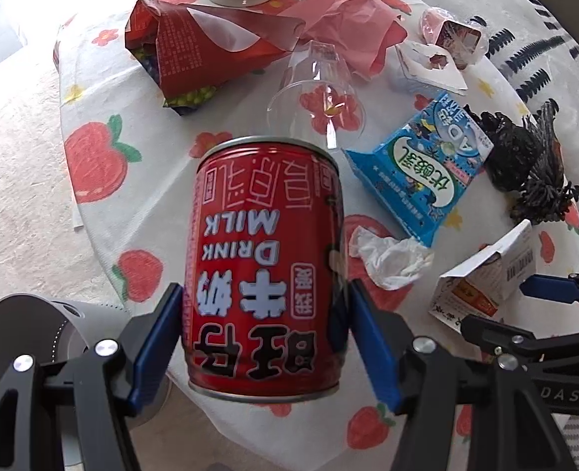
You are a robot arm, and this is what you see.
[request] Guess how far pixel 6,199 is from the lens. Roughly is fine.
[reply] Around 54 centimeters.
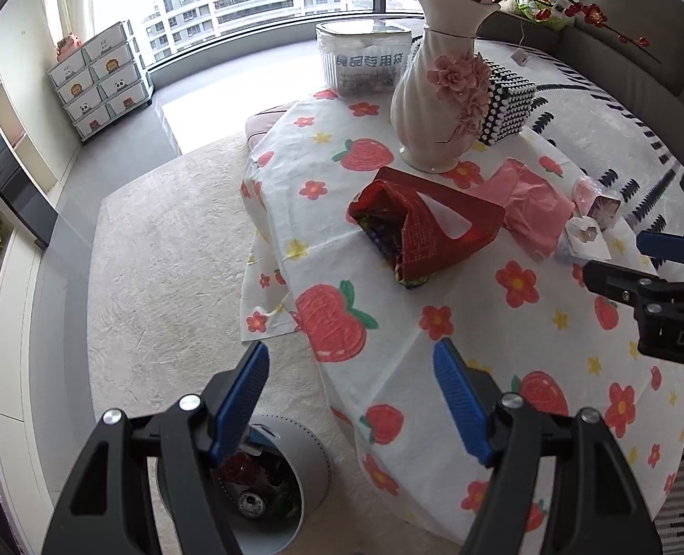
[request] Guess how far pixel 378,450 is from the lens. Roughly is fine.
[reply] Around 21 centimeters.
